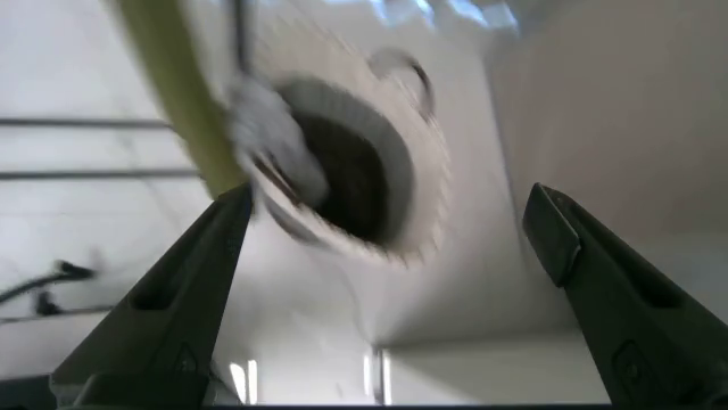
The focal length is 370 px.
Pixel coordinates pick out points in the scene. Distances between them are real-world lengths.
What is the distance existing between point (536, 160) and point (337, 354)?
2.948ft

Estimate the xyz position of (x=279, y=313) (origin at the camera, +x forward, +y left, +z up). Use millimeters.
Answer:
(1028, 232, -308)

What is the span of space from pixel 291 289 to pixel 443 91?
35.06 inches

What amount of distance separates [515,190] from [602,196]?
0.32 metres

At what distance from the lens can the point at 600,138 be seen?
3.381 ft

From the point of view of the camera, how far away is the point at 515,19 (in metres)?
1.50

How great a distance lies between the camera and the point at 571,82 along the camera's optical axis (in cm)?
110.6

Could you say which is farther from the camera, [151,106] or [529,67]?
[529,67]

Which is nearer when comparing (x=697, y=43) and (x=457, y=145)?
(x=697, y=43)

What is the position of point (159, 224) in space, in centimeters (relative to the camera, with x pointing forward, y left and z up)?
(99.3, 55.0, -5.7)

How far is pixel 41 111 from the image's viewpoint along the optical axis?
0.97 m

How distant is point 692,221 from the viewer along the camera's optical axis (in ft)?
2.72

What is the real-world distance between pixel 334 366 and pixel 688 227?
94.5 cm

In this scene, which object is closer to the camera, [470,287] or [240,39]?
[240,39]

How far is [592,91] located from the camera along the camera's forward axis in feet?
3.44

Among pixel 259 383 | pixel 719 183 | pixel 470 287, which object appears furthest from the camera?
pixel 470 287

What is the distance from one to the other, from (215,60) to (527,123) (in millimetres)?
1048

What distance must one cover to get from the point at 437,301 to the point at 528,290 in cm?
35.1

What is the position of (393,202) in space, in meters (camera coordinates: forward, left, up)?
(0.965, -0.082, 0.005)

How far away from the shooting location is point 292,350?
101.7 centimetres

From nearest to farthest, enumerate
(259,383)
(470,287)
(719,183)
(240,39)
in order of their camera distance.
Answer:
1. (240,39)
2. (719,183)
3. (259,383)
4. (470,287)

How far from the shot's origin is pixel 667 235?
2.864 feet

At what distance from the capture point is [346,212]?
1109 millimetres
